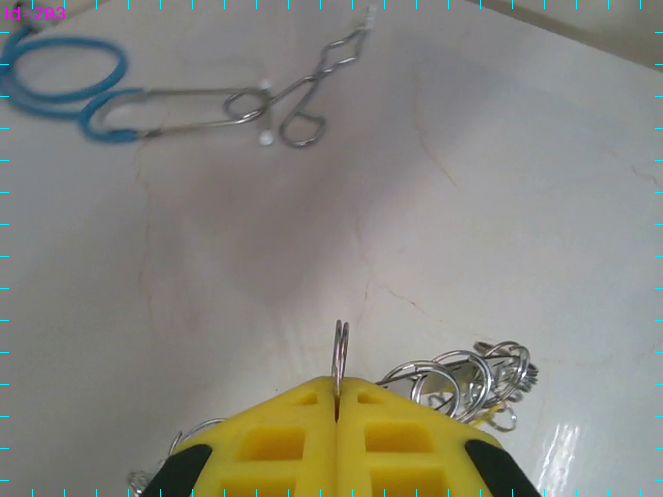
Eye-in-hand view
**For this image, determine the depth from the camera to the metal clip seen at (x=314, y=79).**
~43.3 cm

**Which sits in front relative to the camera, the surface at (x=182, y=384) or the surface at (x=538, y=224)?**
The surface at (x=182, y=384)

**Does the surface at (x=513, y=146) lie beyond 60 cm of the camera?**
No

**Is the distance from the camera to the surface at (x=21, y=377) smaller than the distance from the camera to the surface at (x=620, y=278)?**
Yes

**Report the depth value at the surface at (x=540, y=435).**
~25.0 cm

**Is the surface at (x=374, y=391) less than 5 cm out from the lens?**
No

